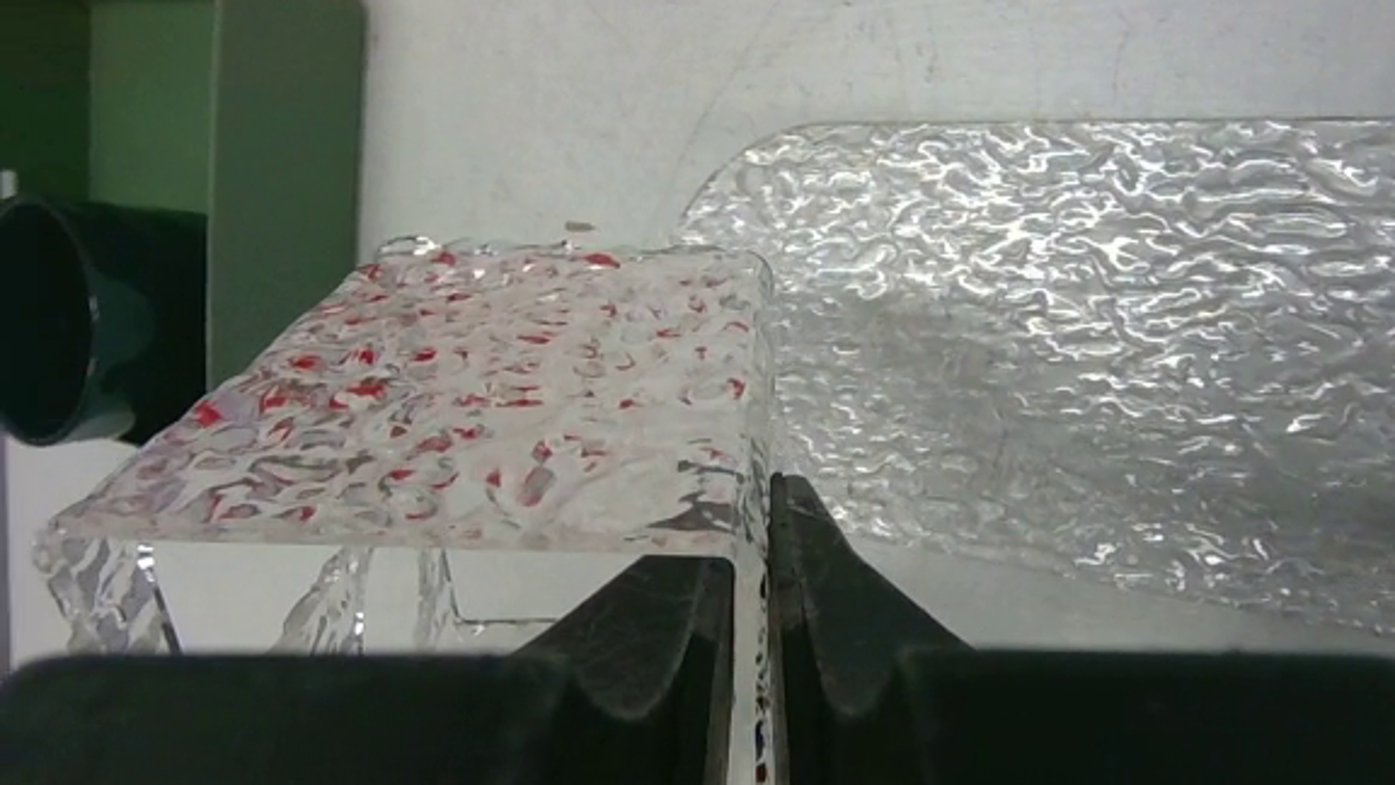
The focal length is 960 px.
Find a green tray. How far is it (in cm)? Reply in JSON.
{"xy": [180, 71], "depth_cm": 41.6}
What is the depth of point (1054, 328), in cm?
24.8
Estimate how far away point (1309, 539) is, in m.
0.223
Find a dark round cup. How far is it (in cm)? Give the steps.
Pixel: (100, 282)
Opposite edges: (102, 204), (102, 437)
Size in the image = 437 − 204 = 233 px
Real size ≈ 8.2 cm
Distance = focal length × real size ÷ size in the image = 960 × 8.2 ÷ 233 = 33.8 cm
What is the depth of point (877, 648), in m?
0.080
